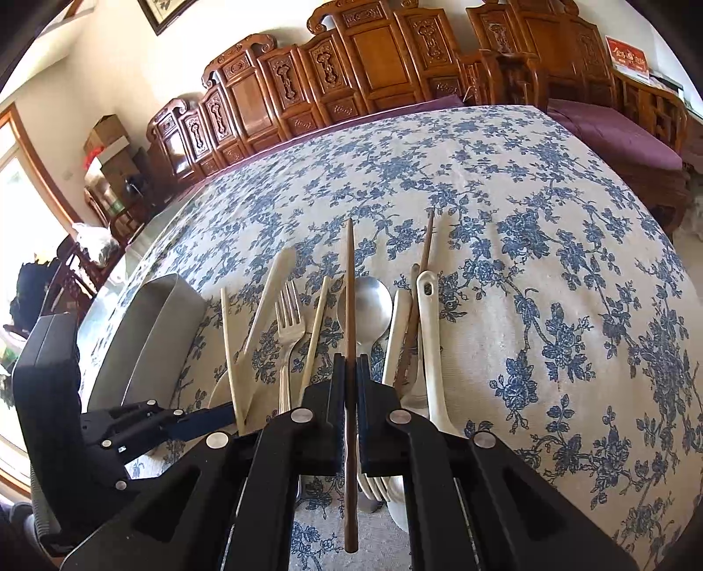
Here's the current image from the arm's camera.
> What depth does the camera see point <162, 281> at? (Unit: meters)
0.291 m
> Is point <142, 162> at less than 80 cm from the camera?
no
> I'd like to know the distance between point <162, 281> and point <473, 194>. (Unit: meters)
0.389 m
